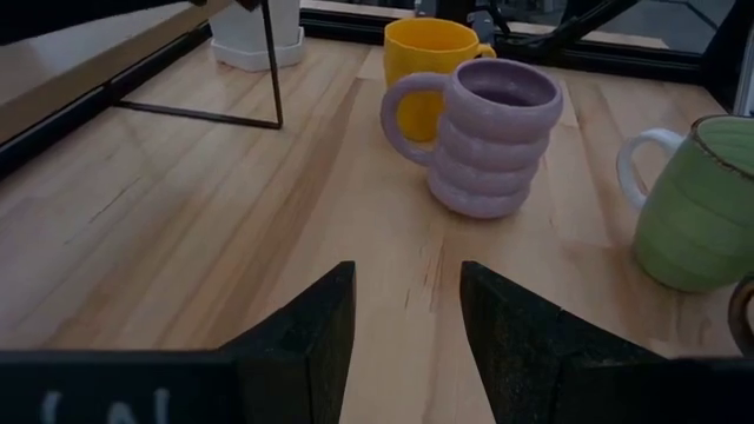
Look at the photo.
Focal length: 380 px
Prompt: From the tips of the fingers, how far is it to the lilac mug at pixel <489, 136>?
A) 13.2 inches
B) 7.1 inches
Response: B

